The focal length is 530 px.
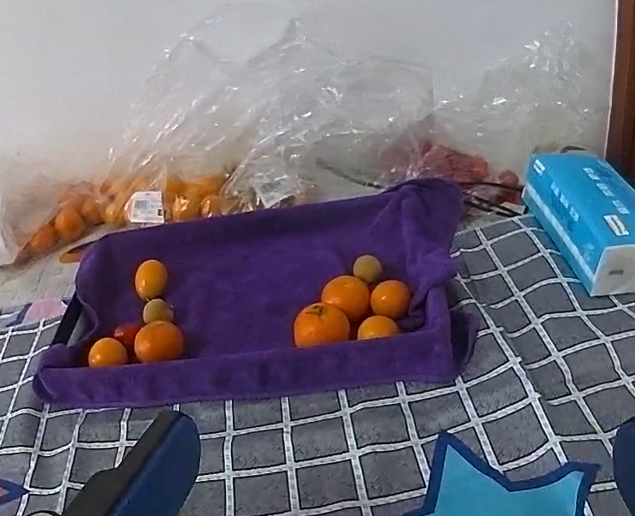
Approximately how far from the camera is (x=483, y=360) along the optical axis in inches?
14.40

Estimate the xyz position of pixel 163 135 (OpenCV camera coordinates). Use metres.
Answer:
(-0.186, -0.143, 0.595)

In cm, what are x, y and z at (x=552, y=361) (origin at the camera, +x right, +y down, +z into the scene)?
(16.8, 7.6, 34.9)

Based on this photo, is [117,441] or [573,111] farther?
[573,111]

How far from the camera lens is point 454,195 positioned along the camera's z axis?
0.515m

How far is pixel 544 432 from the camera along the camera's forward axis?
294 mm

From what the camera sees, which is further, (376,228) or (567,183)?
(376,228)

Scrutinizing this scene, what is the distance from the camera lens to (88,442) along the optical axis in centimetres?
35.7

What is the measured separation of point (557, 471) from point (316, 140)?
0.389 metres

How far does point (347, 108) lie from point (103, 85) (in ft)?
1.124

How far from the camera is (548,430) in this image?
0.293 meters

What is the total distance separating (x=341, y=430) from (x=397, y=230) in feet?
0.714

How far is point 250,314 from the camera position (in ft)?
1.485

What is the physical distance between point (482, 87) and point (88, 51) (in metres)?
0.501

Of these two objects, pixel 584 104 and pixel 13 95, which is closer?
pixel 584 104

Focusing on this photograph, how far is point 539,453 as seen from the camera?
290mm

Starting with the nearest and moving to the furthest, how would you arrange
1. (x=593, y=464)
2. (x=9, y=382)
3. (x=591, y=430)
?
(x=593, y=464) < (x=591, y=430) < (x=9, y=382)

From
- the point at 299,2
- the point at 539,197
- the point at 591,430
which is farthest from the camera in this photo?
the point at 299,2

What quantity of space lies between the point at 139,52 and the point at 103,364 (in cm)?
40.0

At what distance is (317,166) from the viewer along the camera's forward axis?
554mm

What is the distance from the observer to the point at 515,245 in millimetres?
462

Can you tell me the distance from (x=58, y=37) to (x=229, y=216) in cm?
35.0

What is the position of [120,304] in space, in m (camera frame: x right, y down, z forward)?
(-0.196, 0.044, 0.493)
